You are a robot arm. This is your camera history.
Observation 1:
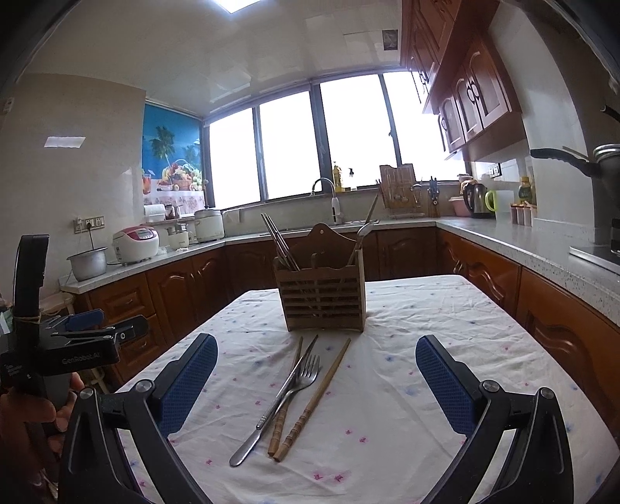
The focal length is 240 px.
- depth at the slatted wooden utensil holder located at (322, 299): 0.402 m.
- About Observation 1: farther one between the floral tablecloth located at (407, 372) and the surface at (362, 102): The surface at (362, 102).
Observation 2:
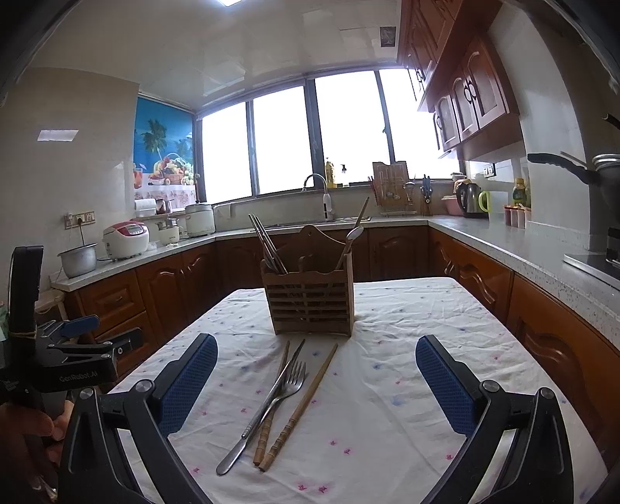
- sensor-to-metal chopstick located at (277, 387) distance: 0.272 m.
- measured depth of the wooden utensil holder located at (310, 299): 0.391 m.
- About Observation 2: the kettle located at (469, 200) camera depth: 1.222 m.
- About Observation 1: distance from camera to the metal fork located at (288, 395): 0.252 m.
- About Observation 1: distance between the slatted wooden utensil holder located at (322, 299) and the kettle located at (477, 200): 1.362 m.
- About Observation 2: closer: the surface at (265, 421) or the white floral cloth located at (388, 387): The surface at (265, 421).
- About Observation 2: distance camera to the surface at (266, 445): 0.187 m.
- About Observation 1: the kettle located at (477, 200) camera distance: 1.201 m.
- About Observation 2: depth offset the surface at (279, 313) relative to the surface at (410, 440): 0.242 m.
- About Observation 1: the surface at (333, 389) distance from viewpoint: 0.260 m.
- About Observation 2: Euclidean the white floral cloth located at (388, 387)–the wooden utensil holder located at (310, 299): 0.192 m.
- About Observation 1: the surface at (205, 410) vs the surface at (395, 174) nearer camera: The surface at (205, 410).
